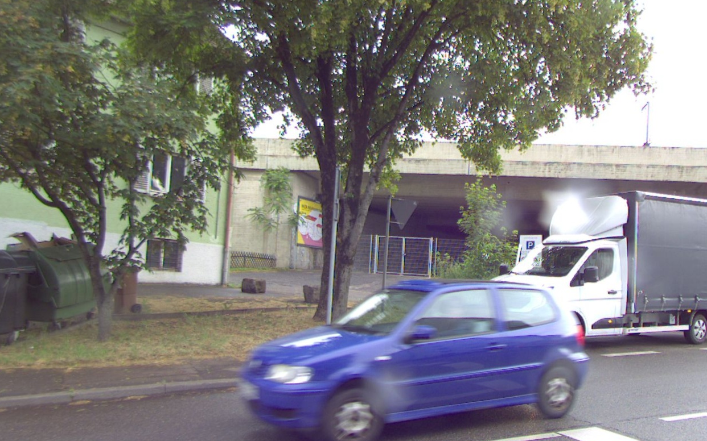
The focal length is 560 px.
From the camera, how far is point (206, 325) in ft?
35.9

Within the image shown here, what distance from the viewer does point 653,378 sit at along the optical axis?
7.55 meters

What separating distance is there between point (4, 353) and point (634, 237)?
11.3 meters

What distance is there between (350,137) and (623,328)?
695 cm

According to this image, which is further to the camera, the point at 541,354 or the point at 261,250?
the point at 261,250

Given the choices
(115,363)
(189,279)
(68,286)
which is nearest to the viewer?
(115,363)

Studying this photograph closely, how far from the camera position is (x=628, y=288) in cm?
1133

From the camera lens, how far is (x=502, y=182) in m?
32.8

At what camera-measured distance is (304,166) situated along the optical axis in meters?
33.1

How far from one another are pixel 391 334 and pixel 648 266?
8673 mm

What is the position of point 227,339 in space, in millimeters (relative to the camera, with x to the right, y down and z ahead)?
(-2215, 2029, 9990)

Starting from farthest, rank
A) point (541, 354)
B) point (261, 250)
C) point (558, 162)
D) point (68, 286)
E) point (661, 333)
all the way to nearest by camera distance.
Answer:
point (261, 250) → point (558, 162) → point (661, 333) → point (68, 286) → point (541, 354)

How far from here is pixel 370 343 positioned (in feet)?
16.9

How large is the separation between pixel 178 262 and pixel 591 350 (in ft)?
47.9

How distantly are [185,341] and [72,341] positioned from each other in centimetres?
173

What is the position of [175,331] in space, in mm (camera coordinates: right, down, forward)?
(-3217, 1949, 10366)

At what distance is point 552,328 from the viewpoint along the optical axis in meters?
5.73

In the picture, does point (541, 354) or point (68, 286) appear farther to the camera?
point (68, 286)

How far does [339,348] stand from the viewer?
514 centimetres

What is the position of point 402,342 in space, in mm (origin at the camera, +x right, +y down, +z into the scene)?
(456, 1071, 5043)

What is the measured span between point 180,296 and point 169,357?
5268mm

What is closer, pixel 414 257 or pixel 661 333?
pixel 661 333

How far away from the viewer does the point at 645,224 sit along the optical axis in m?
11.5
